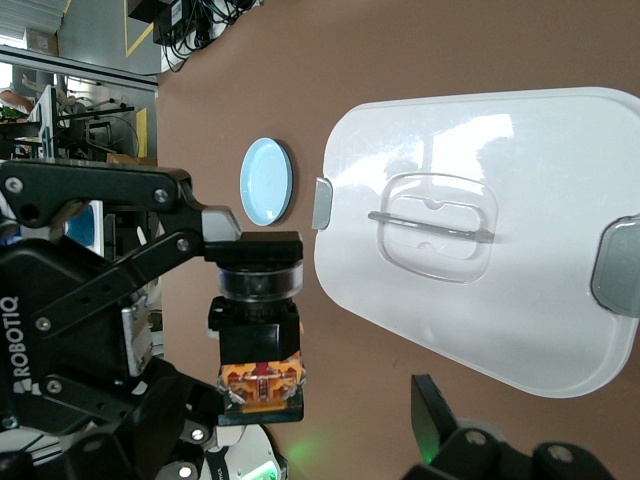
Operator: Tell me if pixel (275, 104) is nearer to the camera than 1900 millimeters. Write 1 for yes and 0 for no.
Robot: 1
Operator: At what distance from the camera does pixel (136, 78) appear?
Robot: Approximately 1204 millimeters.
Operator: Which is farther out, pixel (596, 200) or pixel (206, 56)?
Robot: That's pixel (206, 56).
